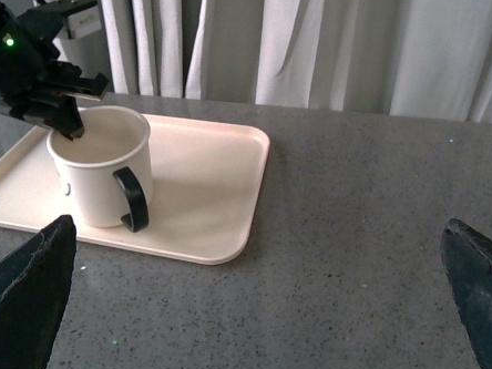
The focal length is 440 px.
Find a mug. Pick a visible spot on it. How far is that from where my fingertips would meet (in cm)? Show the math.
Where the fingertips would meet: pixel (257, 230), depth ≈ 10.0 cm
Mug: pixel (103, 165), depth ≈ 37.2 cm
Ahead = object depth − fingertip depth = 37.2 − 10.0 = 27.2 cm
Right of the fingertips ≈ -10.9 cm
Down from the fingertips ≈ 0.6 cm
Total distance = √(ahead² + right² + down²) = √(27.2² + (-10.9)² + 0.6²) = 29.3 cm
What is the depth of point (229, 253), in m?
0.393
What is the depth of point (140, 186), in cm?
38.3
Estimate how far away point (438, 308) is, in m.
0.354
